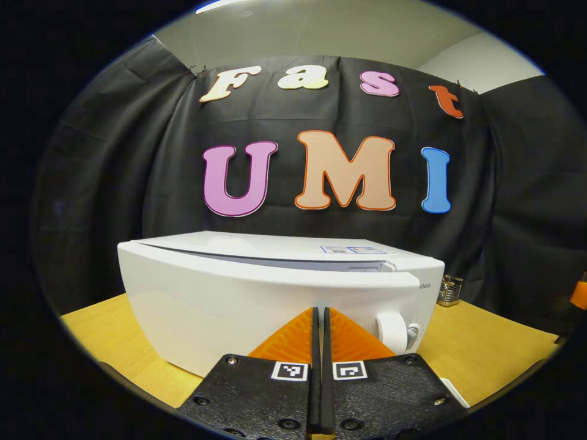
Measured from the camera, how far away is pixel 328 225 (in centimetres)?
62.0

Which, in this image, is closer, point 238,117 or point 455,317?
point 455,317

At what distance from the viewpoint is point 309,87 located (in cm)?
65.6

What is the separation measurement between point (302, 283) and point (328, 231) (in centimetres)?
49.2

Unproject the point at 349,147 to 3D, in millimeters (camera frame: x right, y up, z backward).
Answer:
(186, 286, -611)

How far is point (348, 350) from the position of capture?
8.0 cm

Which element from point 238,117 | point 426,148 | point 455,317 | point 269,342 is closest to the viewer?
point 269,342

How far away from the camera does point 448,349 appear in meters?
0.216

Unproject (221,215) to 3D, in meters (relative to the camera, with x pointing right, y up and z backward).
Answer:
(-0.261, 0.019, -0.675)

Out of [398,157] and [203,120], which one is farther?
[203,120]

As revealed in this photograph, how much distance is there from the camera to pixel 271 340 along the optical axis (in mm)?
93

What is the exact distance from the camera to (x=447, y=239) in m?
0.579

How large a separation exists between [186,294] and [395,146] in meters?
0.757

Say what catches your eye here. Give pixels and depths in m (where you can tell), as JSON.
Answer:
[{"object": "wooden table", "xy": [485, 348]}, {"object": "round knob", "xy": [393, 333], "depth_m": 0.111}, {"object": "wire basket", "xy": [450, 291]}, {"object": "microwave", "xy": [271, 293], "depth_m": 0.142}]

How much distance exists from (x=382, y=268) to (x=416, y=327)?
0.105m

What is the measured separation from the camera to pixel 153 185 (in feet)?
2.281

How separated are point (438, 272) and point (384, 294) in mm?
94

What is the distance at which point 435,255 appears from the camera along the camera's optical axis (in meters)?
0.590
